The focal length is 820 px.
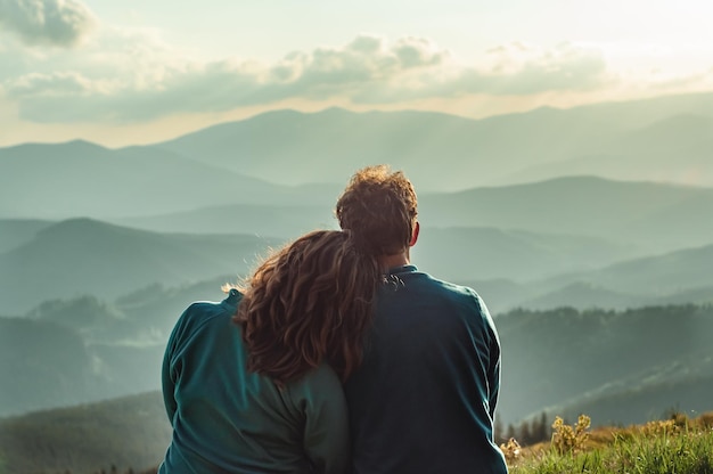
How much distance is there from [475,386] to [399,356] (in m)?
0.35

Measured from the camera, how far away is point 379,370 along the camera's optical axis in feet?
10.6

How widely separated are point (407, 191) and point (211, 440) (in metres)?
1.28

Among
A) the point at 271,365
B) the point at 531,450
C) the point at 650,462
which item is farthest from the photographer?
the point at 531,450

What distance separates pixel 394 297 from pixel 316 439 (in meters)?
0.63

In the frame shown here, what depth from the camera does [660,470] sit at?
15.1ft

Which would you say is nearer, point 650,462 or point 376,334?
point 376,334

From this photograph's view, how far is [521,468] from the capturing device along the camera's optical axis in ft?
16.8

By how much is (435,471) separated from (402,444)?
16 cm

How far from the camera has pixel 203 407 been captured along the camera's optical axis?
3.24 m

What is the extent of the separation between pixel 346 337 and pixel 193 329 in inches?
26.1

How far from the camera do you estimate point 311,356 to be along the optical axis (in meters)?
3.15

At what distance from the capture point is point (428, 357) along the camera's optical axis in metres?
3.20

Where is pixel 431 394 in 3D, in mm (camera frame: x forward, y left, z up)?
(3199, -290, -614)

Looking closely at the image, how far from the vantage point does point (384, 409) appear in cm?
322

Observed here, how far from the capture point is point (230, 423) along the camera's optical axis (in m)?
3.18

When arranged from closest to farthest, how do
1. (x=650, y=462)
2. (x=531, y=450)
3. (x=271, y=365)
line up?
(x=271, y=365) → (x=650, y=462) → (x=531, y=450)

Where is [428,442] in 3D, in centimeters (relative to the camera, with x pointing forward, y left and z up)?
(319, -28, -80)

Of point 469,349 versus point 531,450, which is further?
point 531,450

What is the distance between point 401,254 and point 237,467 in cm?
108

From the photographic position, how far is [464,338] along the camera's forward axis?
3.27 meters

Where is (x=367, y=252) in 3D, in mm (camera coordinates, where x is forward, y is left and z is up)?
(3344, -44, -63)

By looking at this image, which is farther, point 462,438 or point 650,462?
point 650,462
